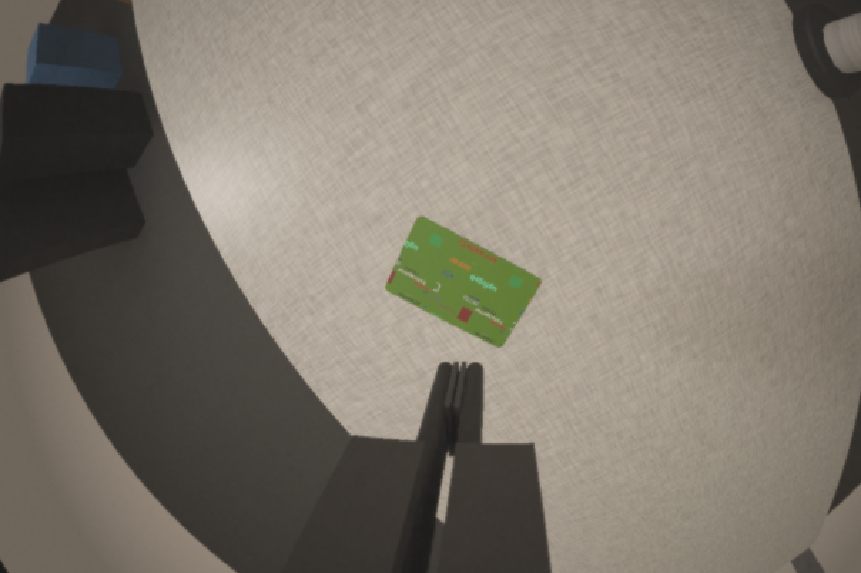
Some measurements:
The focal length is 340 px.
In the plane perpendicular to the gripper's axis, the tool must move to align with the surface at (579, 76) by 6.2 cm to the right and 13.6 cm up.
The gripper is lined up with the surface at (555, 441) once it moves 6.2 cm to the right and 12.1 cm down.
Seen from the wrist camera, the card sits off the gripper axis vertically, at 0.7 cm up.
